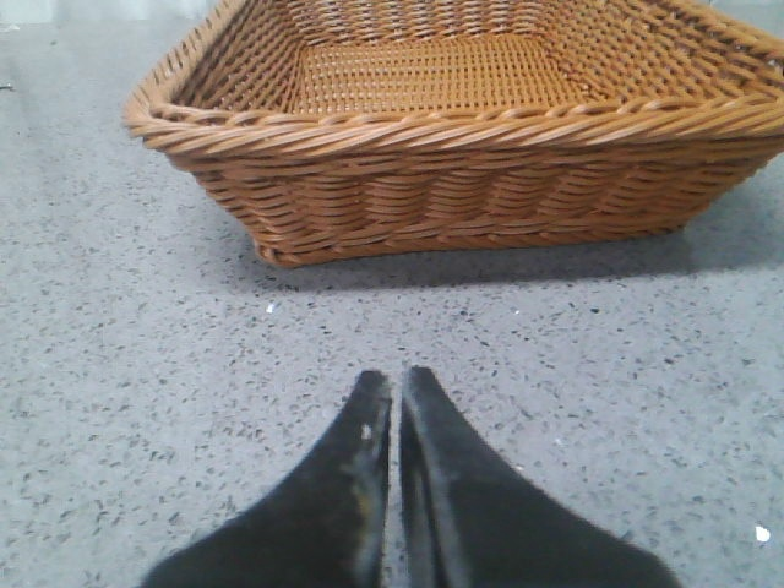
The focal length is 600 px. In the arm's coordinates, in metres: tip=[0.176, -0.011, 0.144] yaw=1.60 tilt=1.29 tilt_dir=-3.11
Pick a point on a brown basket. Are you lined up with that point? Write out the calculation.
Brown basket: pixel (355, 128)
Spot straight below the gripper: (389, 554)
Error right in the image ≈ -0.009 m
Error up in the image ≈ 0.091 m
Image right, in the arm's axes = (cos(yaw), sin(yaw)) = (cos(1.60), sin(1.60)) = (-0.029, 1.000)
Image up, in the arm's axes = (-sin(yaw), cos(yaw)) = (-1.000, -0.029)
Move = error right * image right + error up * image up = -0.009 * (-0.029, 1.000) + 0.091 * (-1.000, -0.029) = (-0.091, -0.012) m
Goal = tip + move = (0.176, -0.011) + (-0.091, -0.012) = (0.085, -0.023) m
Distance to move = sqrt((-0.091)^2 + (-0.012)^2) = 0.092 m
Lined up (within 0.02 m)? 0.092 >= 0.02, so no
